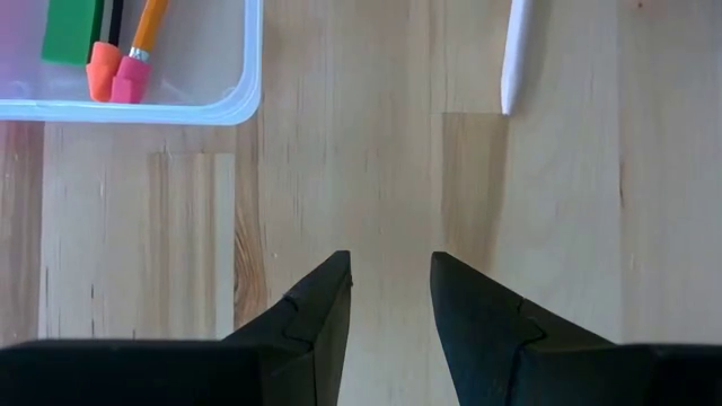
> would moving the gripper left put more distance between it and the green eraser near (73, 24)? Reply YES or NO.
NO
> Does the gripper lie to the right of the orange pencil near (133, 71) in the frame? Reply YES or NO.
YES
